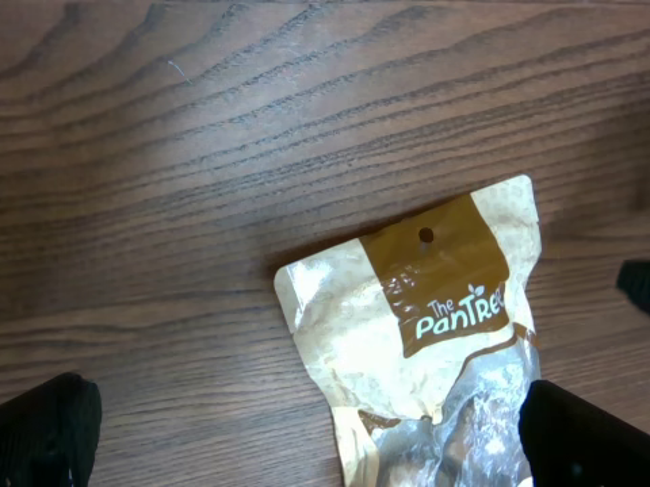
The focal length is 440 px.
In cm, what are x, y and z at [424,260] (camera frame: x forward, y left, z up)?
(20.2, -4.5, -0.8)

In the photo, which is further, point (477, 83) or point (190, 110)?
point (477, 83)

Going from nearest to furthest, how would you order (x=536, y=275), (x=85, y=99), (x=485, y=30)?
(x=85, y=99), (x=485, y=30), (x=536, y=275)

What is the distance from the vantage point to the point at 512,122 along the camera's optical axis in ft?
0.758

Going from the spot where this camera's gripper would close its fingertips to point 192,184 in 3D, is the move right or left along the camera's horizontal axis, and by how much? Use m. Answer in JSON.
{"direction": "left", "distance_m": 0.052}

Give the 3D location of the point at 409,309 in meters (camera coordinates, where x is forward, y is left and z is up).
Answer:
(0.194, -0.037, -0.029)

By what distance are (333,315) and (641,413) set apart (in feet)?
0.904

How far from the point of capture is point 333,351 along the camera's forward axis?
187 millimetres

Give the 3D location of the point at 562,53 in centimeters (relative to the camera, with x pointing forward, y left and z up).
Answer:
(23.1, -12.2, 9.8)

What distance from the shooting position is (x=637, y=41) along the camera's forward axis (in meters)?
0.244

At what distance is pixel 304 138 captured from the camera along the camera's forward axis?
0.199 m

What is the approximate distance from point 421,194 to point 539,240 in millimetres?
77

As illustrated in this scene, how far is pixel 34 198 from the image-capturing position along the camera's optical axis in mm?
170

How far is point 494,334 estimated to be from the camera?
0.702 ft

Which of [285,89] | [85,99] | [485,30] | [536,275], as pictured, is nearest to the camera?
[85,99]

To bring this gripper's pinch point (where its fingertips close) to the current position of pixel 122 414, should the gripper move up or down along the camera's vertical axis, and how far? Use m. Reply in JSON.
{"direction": "down", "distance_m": 0.047}

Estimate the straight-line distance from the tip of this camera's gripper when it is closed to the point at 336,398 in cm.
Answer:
12.3

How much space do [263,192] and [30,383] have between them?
13.3 cm

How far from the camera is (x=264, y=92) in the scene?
18.9 centimetres

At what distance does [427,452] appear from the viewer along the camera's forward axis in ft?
0.769

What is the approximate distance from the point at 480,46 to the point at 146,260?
18.6 cm

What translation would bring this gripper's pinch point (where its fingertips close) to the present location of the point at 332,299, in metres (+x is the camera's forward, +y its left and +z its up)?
(0.093, -0.008, 0.010)

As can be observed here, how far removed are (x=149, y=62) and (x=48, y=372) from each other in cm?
14.0

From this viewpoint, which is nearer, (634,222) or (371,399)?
(371,399)

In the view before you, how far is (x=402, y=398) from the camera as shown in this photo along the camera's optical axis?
8.29 inches

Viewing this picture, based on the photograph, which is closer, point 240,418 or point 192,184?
point 192,184

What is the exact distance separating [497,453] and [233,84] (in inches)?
9.02
